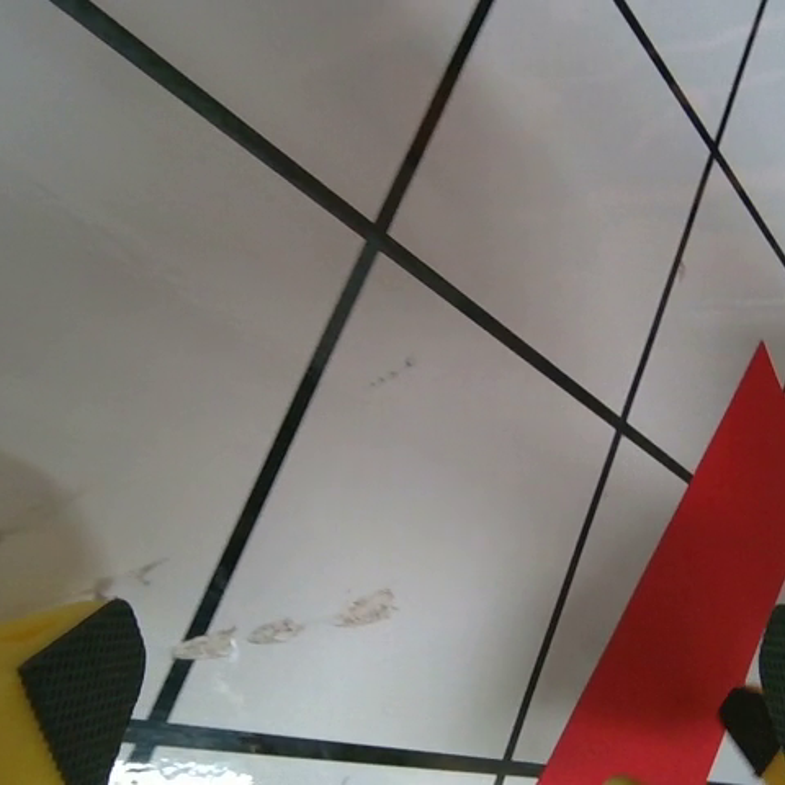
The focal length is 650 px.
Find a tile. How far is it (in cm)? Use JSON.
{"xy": [424, 514], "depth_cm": 14.6}
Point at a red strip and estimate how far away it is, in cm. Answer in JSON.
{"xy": [682, 646], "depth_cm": 22.9}
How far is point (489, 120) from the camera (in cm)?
14.8
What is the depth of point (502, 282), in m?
0.16
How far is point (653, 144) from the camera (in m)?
0.19
